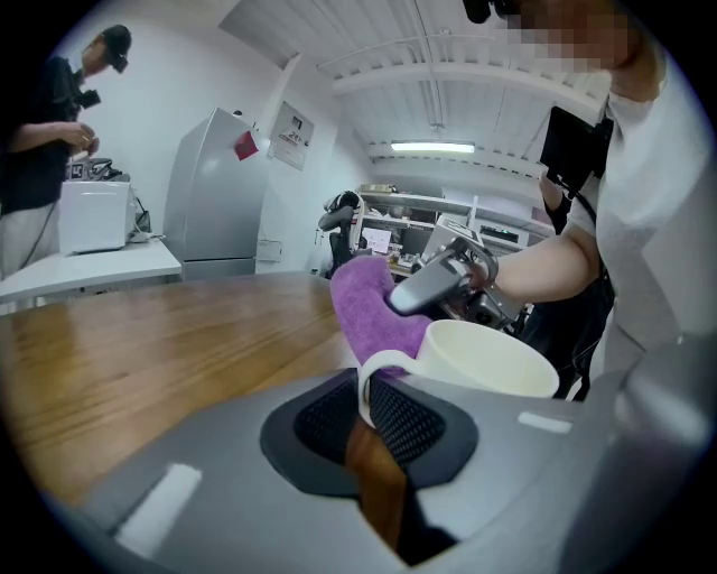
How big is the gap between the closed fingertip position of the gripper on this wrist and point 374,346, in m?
0.016

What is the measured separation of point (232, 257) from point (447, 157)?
394.2 cm

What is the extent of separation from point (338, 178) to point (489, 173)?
2.973 meters

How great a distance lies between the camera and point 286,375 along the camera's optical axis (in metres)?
0.159

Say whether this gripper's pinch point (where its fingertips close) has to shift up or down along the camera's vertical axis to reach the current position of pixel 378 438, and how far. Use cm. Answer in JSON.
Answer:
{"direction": "down", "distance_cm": 7.1}

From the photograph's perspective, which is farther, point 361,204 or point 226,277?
point 361,204

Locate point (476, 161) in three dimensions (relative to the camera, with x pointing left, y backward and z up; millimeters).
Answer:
(-2217, -2450, 2456)

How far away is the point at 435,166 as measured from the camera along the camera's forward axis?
2.944 metres

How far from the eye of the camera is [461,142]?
1681mm

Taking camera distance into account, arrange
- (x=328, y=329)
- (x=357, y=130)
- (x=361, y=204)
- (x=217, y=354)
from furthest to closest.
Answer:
1. (x=357, y=130)
2. (x=361, y=204)
3. (x=328, y=329)
4. (x=217, y=354)

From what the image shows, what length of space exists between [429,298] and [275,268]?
1925 millimetres

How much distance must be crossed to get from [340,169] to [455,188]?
2.524 metres

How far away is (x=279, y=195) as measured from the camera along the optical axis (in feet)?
4.972

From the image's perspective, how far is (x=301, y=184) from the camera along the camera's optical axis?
172.9 cm

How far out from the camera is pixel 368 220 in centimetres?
321.2

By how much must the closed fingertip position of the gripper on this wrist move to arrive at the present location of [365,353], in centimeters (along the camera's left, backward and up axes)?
(0.5, -1.6, 0.2)

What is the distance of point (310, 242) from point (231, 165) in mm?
1501

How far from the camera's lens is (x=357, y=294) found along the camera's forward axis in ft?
0.440

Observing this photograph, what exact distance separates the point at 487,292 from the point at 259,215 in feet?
4.591

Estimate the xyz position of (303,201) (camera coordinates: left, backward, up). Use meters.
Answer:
(0.716, -1.842, 1.050)

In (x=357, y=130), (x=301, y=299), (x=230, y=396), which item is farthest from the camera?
(x=357, y=130)

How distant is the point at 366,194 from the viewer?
2.963 m

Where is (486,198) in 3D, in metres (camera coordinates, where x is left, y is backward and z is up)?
(-2.655, -2.881, 1.910)

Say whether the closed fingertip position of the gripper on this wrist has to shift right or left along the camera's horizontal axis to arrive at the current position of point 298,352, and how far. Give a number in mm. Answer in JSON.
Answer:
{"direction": "left", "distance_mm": 90}

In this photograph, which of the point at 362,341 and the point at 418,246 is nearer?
the point at 362,341

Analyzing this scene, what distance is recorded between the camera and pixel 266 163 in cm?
95.1
